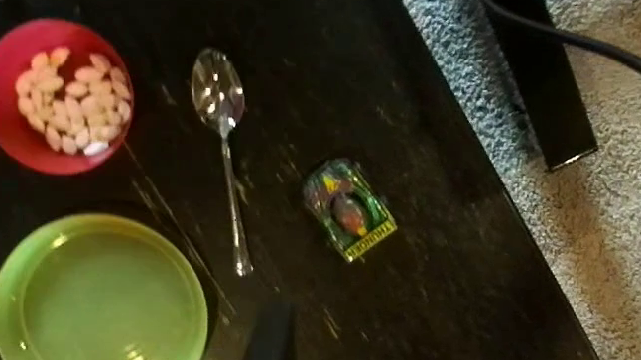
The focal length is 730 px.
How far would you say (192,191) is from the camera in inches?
25.40

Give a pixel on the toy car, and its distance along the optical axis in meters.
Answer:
[350, 209], 0.592 meters

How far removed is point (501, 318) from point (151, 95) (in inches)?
14.42

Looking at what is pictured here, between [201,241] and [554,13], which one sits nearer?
[201,241]

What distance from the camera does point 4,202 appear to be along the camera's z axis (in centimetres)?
65.1

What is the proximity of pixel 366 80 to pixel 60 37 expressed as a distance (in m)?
0.261

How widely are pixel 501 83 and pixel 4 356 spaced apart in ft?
2.365

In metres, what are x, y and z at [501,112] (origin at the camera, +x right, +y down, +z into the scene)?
(0.258, -0.095, 1.034)

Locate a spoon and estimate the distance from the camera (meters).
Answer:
(227, 163), 0.641 meters

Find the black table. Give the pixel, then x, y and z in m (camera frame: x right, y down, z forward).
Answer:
(441, 311), at (0.109, 0.119, 0.646)

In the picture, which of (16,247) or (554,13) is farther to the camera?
(554,13)

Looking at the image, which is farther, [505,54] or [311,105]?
[505,54]

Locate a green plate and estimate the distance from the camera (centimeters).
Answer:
(15, 311), 64.9 centimeters

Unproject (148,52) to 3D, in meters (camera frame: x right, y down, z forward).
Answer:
(-0.146, -0.108, 0.638)

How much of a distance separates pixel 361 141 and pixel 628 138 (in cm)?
55.9

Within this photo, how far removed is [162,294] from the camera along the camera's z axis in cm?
65.0

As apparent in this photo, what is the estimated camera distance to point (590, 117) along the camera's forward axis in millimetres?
1023

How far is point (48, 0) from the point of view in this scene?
0.638 metres

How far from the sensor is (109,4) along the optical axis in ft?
2.089

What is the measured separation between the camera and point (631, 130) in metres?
1.022

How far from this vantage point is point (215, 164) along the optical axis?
0.642 metres
